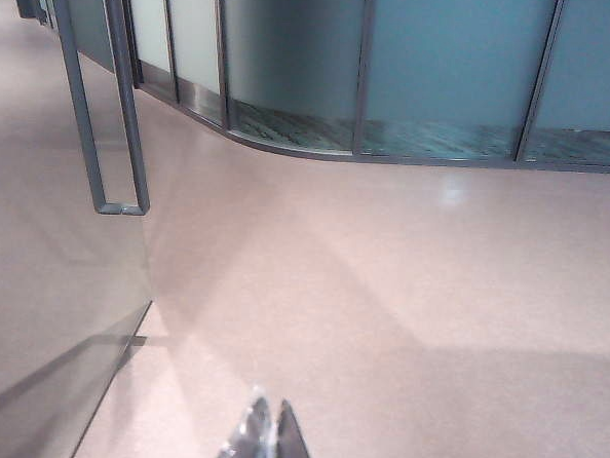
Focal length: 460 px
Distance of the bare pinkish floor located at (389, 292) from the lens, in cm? roughly 158.4 cm
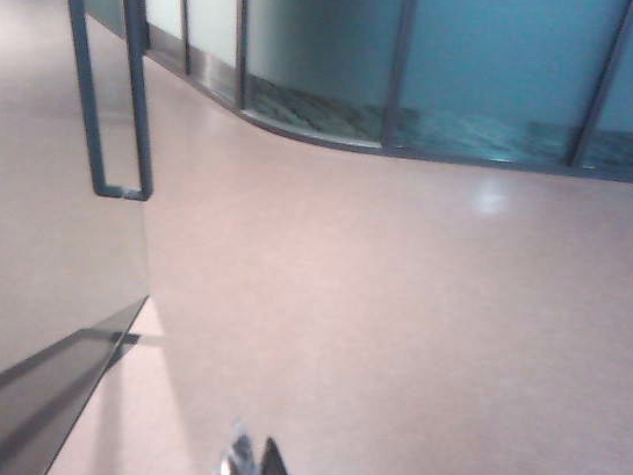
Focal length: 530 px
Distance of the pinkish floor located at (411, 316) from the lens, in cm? roughly 154.9 cm
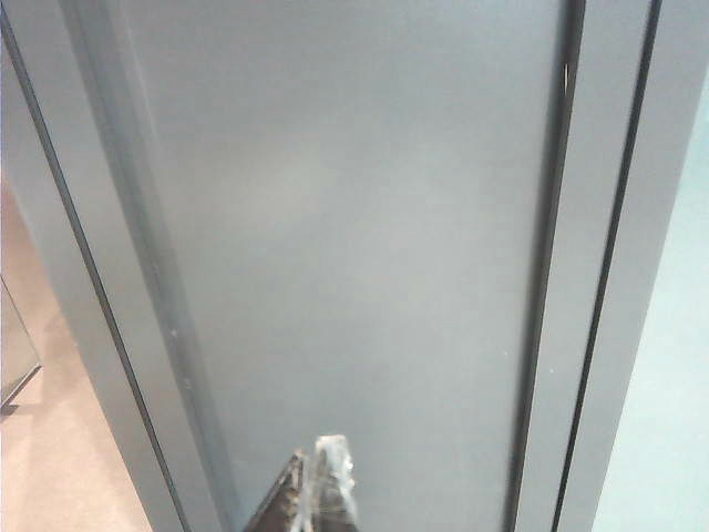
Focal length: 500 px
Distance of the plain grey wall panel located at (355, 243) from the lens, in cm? roughly 27.2 cm
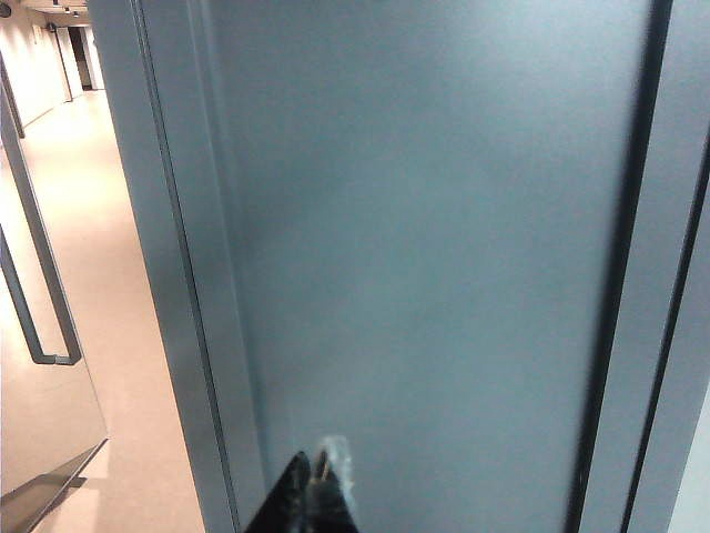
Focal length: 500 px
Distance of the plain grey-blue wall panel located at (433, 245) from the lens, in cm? roughly 27.8 cm
